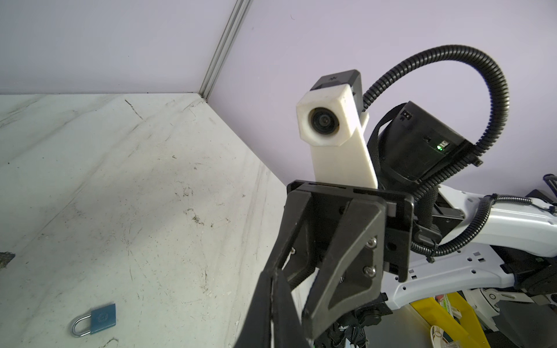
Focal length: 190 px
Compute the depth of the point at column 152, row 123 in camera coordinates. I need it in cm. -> 51.8cm
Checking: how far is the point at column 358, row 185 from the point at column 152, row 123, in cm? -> 54.5cm
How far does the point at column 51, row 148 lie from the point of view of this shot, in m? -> 0.343m
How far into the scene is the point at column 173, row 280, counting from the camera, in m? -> 0.328m
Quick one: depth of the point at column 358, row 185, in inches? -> 6.3in
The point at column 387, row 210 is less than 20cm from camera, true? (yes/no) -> yes
